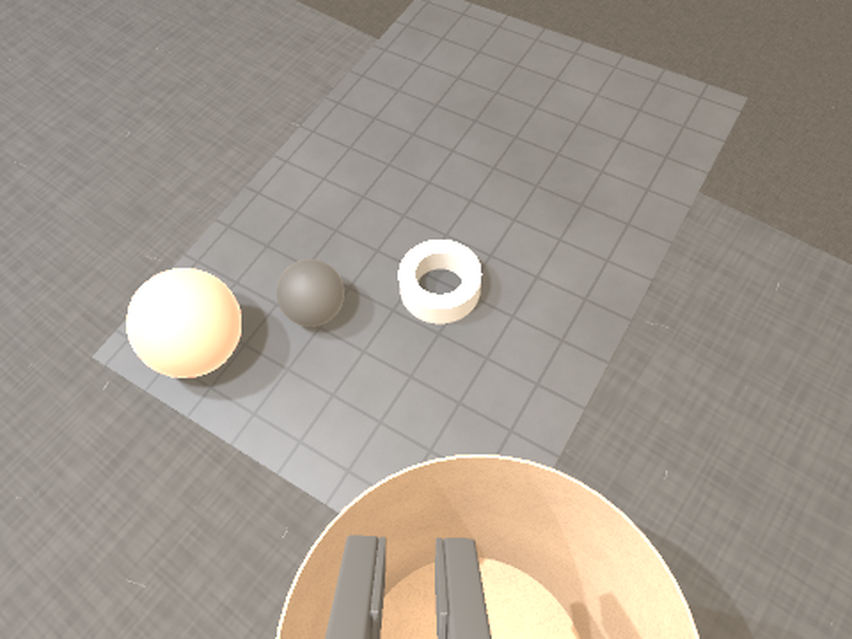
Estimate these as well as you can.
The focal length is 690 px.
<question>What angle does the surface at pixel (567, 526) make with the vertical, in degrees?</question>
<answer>3</answer>
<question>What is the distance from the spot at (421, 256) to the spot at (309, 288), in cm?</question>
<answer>8.0</answer>
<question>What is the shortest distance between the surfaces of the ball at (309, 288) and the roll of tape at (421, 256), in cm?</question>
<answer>3.6</answer>
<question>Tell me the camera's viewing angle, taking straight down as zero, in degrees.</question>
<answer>29</answer>
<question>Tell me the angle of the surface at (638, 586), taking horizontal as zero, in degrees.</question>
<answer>87</answer>
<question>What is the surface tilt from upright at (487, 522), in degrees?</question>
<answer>3</answer>
